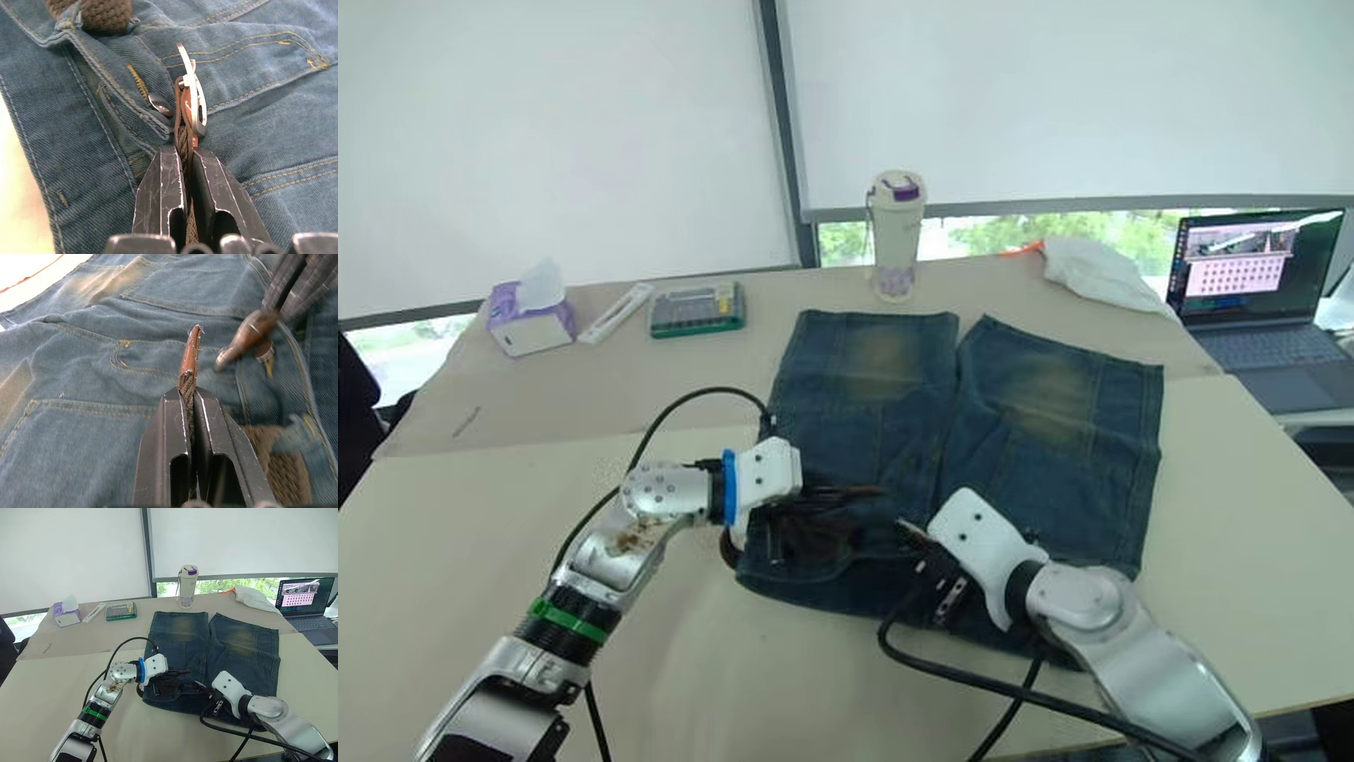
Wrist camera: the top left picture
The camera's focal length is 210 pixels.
Query: what is distance of the spot at 184,232 to the camera
In centimetres, please. Format: JSON
Result: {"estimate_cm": 6.3}
Query: Which one is farther, camera-wise: the silver buckle near 195,101 or the spot at 277,38? Format: JSON
Result: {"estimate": "spot at 277,38"}
Query: Which one is less deep in the scene, the spot at 117,192 or the spot at 143,64? Format: JSON
Result: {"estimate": "spot at 117,192"}
